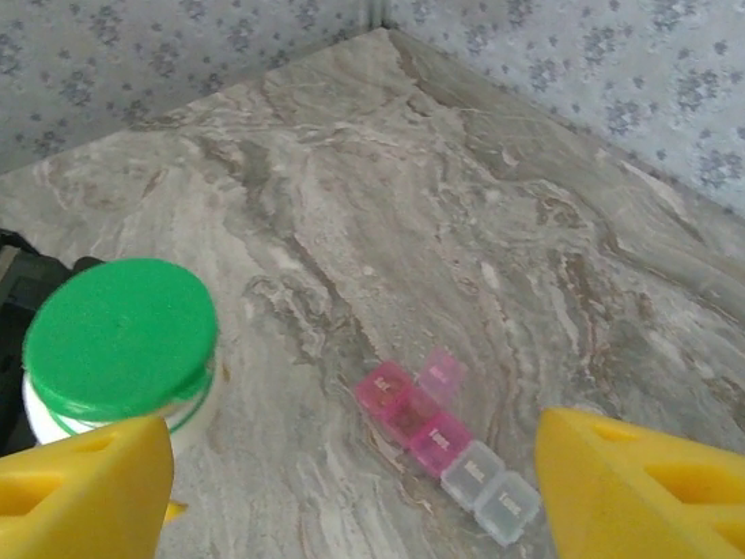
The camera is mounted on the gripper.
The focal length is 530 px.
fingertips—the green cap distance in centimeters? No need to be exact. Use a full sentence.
Distance from the claw tips to the green cap is estimated at 5 centimeters.

